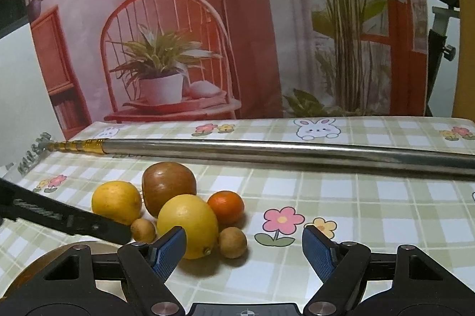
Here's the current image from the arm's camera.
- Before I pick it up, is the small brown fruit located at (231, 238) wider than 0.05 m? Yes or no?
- no
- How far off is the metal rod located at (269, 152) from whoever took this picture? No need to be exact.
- approx. 0.35 m
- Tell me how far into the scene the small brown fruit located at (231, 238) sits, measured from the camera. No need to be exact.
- approx. 0.23 m
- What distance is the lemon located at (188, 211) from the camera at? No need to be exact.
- approx. 0.23 m
